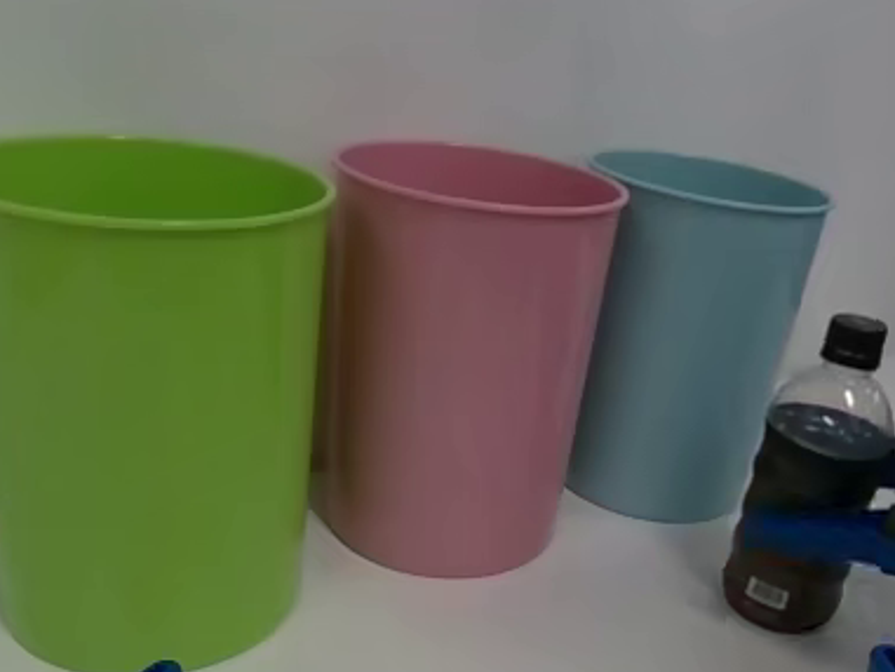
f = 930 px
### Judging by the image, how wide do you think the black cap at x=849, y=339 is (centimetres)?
2.8 cm

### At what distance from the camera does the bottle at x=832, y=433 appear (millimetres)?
449 mm

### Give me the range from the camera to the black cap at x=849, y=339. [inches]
18.4 in

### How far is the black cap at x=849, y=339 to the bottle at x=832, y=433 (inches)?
2.1 in

